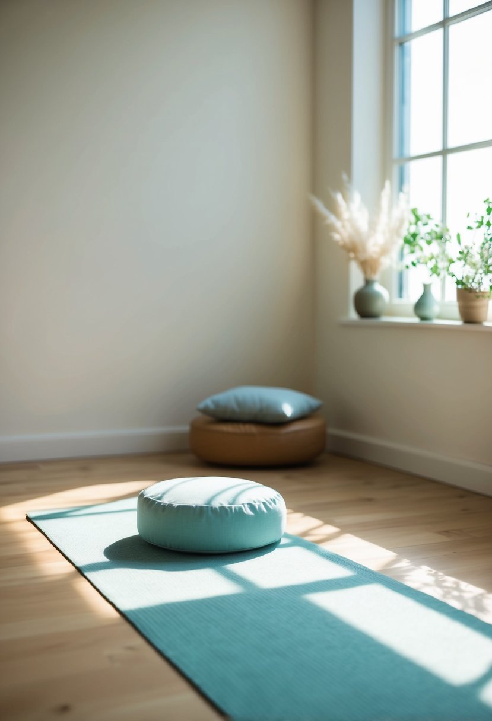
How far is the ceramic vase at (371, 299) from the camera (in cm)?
446.9
